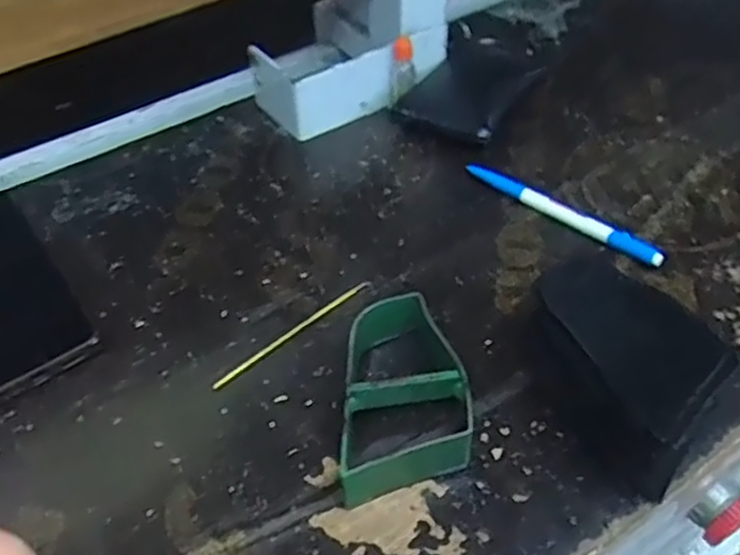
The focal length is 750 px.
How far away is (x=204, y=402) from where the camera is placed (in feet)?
1.268

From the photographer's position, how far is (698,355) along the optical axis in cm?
33.6

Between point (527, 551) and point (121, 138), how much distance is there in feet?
1.320

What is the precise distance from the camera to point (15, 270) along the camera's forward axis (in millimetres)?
441

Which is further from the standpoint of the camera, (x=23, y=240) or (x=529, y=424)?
(x=23, y=240)

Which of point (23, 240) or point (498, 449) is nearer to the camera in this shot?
point (498, 449)

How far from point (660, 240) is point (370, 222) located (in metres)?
0.179

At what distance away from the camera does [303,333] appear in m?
0.414

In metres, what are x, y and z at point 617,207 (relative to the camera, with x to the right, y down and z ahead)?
(0.158, -0.045, 0.479)

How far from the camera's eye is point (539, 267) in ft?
1.458

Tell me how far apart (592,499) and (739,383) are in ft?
0.345

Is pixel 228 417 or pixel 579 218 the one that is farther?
pixel 579 218

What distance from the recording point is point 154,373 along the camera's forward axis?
1.314 ft

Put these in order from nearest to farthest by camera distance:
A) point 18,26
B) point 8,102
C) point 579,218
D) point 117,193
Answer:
point 579,218 → point 117,193 → point 8,102 → point 18,26

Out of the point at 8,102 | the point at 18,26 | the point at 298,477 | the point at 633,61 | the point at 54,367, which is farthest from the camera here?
the point at 18,26

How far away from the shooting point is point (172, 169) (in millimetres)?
524

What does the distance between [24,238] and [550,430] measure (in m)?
0.329

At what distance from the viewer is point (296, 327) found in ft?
1.367

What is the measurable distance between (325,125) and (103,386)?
251 mm

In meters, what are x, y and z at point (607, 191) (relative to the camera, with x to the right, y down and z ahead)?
(0.155, -0.056, 0.492)

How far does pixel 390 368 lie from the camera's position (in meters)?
0.397

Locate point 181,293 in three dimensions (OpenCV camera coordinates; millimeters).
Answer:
(-110, 10, 439)

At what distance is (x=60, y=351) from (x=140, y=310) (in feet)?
0.158
